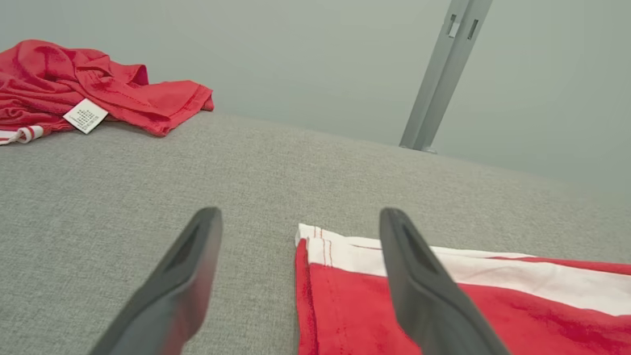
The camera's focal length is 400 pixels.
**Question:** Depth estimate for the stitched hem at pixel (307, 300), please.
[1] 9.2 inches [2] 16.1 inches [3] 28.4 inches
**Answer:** 1

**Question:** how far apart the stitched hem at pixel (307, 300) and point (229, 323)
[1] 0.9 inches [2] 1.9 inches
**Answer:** 2

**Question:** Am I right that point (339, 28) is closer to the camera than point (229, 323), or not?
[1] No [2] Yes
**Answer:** 1

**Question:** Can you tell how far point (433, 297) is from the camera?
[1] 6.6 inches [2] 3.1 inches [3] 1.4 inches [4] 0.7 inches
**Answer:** 2

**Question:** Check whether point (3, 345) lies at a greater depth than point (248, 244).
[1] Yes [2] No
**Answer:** 2

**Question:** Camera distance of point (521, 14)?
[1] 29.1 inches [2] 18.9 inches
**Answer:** 1

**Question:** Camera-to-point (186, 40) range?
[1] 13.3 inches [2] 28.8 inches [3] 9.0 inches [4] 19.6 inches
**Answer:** 2

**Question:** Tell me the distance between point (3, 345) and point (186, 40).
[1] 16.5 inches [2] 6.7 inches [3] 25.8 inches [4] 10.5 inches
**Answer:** 3

